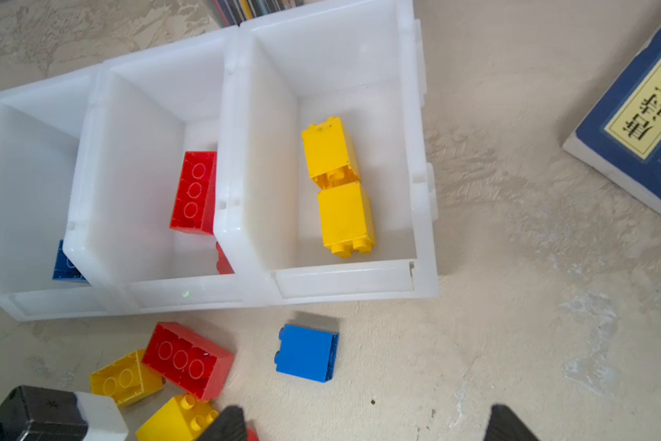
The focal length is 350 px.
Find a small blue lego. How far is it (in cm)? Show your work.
Location: (308, 351)
Endpoints: (280, 348), (335, 359)
Size in the image = √((335 - 280)² + (359 - 348)²) = 56 px
Physical size ≈ 4.1 cm
Depth = focal length × physical size / size in the image = 350 × 4.1 / 56 = 25.6 cm
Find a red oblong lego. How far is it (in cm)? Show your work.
Location: (194, 364)
Endpoints: (150, 339), (225, 381)
Size in the image = √((225 - 150)² + (381 - 339)²) = 86 px
Physical size ≈ 6.9 cm
Depth = focal length × physical size / size in the image = 350 × 6.9 / 86 = 28.1 cm
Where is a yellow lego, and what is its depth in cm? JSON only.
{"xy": [166, 435], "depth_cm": 24.6}
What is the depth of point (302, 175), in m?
0.292
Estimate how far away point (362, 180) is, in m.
0.278
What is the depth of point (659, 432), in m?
0.202
